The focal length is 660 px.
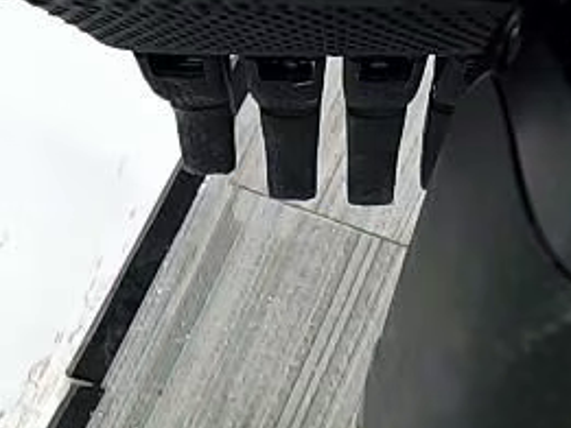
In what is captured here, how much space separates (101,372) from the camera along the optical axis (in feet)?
2.53

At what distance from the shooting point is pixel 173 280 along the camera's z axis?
0.78 m

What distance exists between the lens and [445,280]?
0.07m

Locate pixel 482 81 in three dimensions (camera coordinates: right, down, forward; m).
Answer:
(0.021, -0.014, 0.067)

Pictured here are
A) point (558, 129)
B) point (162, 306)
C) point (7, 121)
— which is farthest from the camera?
point (162, 306)

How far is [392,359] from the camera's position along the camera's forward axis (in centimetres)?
8.5

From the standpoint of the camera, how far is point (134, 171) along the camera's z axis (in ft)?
2.43

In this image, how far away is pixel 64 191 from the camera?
681mm

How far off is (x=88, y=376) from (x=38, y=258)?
0.16m

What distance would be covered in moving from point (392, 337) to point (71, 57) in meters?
0.61

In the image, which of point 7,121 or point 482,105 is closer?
point 482,105

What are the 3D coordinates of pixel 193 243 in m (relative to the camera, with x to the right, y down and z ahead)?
(-0.104, 0.033, 0.785)

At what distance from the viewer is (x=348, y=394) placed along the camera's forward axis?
656 millimetres

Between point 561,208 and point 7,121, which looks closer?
point 561,208

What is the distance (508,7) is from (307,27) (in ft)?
0.08

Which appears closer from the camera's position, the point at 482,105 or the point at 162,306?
the point at 482,105

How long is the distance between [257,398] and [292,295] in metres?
0.11

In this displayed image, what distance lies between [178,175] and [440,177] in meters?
0.73

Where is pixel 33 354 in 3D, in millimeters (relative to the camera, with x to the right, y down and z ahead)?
(-256, 143, 727)

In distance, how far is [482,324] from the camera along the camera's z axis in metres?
0.07

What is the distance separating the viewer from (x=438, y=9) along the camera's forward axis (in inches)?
2.66

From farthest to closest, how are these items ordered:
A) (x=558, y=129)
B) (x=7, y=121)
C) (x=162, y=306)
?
1. (x=162, y=306)
2. (x=7, y=121)
3. (x=558, y=129)
